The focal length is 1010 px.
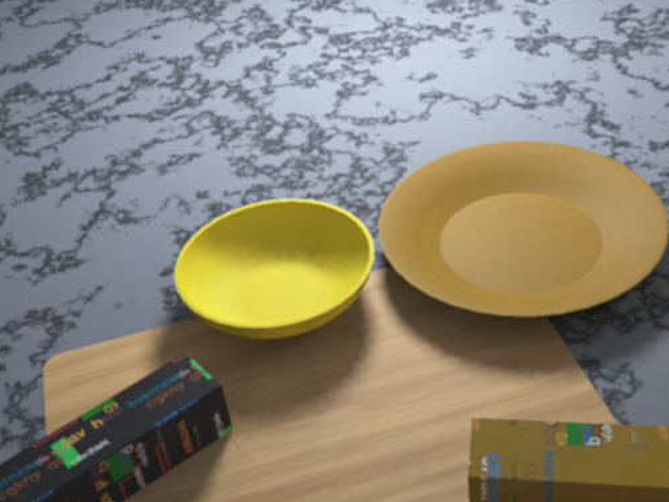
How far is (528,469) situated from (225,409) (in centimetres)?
19.3

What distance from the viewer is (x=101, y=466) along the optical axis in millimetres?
582

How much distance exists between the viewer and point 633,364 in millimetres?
647

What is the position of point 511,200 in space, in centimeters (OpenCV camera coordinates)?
(13.9, -4.0, 79.0)

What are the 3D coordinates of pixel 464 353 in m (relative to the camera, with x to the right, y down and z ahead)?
(0.087, 0.068, 0.671)

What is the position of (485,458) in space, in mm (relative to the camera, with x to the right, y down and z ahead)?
(83, 114, 553)

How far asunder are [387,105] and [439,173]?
15.1cm

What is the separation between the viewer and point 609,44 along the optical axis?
975 mm

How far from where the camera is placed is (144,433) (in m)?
0.593

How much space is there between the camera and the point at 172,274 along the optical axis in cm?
77.1

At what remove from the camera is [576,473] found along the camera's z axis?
0.538 meters

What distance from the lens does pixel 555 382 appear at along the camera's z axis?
64.2 cm

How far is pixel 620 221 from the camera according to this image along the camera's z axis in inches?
29.34

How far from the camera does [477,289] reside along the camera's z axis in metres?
0.710
